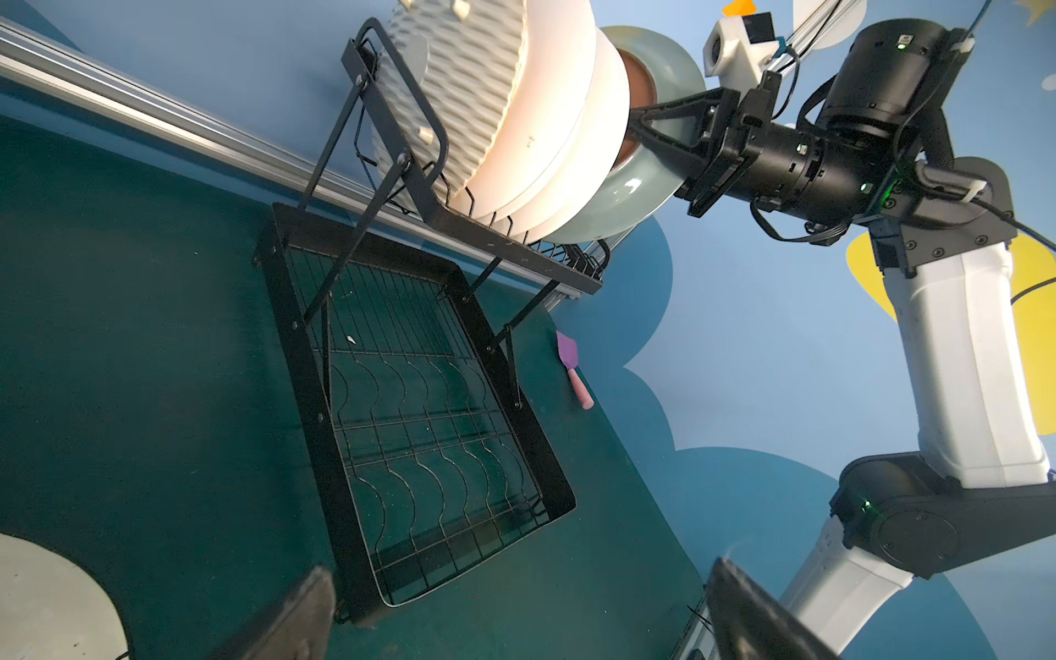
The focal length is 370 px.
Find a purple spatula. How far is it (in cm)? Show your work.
Location: (566, 345)
Edges: (563, 334), (585, 409)
Span in the image = √((585 - 563)² + (409 - 334)²) = 78 px
Real span ≈ 17.7 cm
Depth = focal length × real span / span in the image = 370 × 17.7 / 78 = 84.0 cm
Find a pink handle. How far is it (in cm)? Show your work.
Location: (573, 377)
Edges: (570, 369), (589, 408)
Span in the image = √((589 - 570)² + (408 - 369)²) = 43 px
Real span ≈ 9.0 cm
Depth = focal length × real span / span in the image = 370 × 9.0 / 43 = 77.4 cm
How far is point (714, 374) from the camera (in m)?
0.751
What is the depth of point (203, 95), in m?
0.379
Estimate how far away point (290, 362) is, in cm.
34.9
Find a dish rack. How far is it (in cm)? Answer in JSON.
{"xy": [434, 461], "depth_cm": 43.8}
